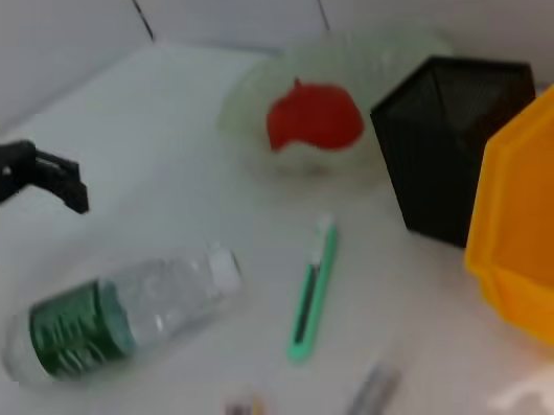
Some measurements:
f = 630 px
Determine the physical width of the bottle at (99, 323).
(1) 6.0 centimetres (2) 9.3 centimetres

(1)

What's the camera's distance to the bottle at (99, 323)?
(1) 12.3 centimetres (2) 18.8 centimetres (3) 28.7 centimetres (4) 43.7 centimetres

(4)

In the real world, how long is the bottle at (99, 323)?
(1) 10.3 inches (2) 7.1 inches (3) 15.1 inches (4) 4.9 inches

(2)

